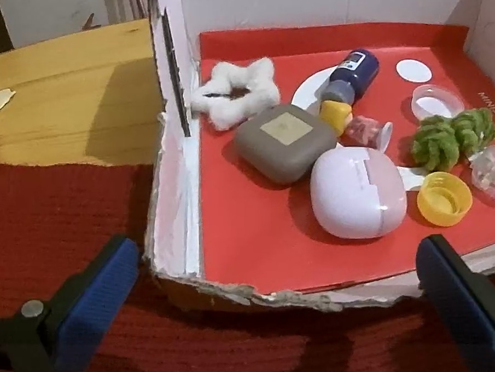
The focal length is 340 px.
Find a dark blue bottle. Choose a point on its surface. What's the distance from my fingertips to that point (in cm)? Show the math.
Where the fingertips would meet: pixel (276, 228), depth ~ 13.1 cm
Dark blue bottle: pixel (350, 79), depth ~ 22.0 cm
Ahead = object depth - fingertip depth = 22.0 - 13.1 = 8.9 cm
Right of the fingertips ~ 5.0 cm
Down from the fingertips ~ -7.6 cm
Straight-line distance = sqrt(ahead**2 + right**2 + down**2) = sqrt(8.9**2 + 5.0**2 + (-7.6)**2) = 12.7 cm
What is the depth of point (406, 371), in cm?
11.2
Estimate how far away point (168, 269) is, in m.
0.112
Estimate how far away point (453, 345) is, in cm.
11.8
